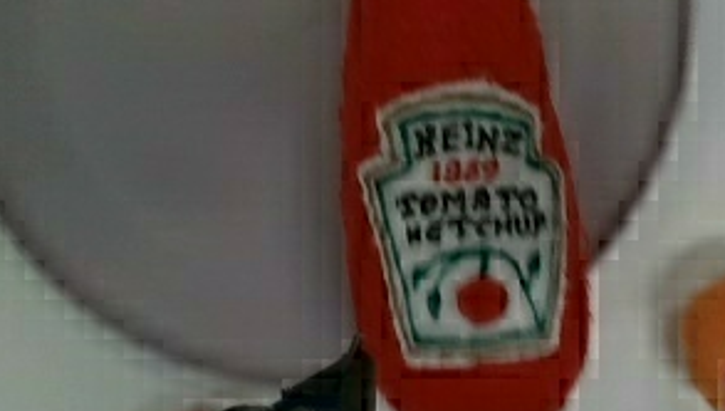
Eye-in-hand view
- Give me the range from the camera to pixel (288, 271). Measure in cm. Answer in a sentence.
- The photo places pixel (288, 271) at a depth of 25.3 centimetres.
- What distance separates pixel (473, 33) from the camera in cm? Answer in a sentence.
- Relative to the camera, pixel (473, 33) sits at a depth of 21.1 centimetres.
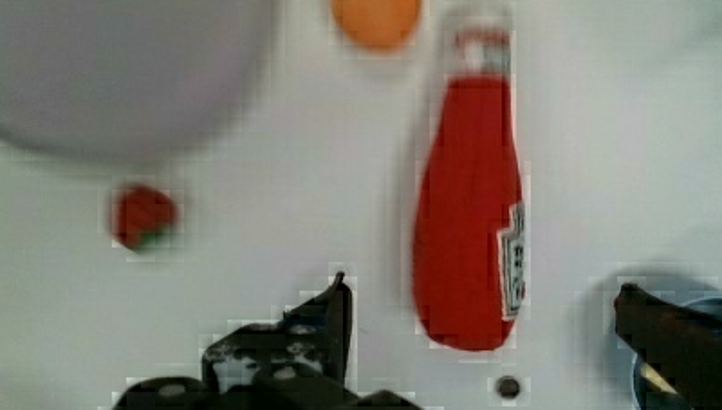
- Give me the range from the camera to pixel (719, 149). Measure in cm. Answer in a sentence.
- The photo places pixel (719, 149) at a depth of 33.1 centimetres.
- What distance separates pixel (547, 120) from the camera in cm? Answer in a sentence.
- Relative to the camera, pixel (547, 120) sits at a depth of 33.6 centimetres.
